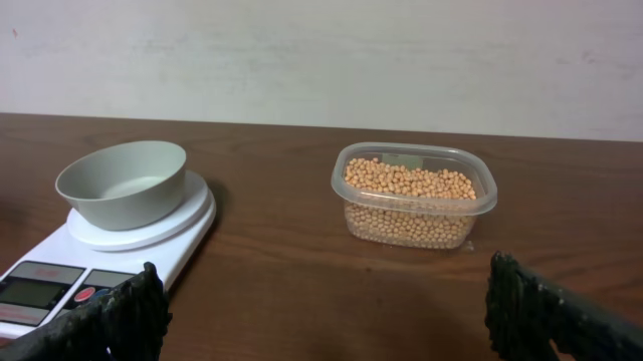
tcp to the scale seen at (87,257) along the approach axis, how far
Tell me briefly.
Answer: About 17.4 cm, forward only.
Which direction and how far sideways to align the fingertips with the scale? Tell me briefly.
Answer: Should be 22.0 cm left.
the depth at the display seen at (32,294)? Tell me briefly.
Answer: Somewhere near 27.7 cm.
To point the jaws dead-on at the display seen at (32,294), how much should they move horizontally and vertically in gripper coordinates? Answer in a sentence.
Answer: Shift 24.6 cm left and 13.4 cm down.
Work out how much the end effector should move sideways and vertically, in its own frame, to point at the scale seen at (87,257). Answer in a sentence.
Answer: Move the gripper 22.0 cm left and 12.4 cm down.
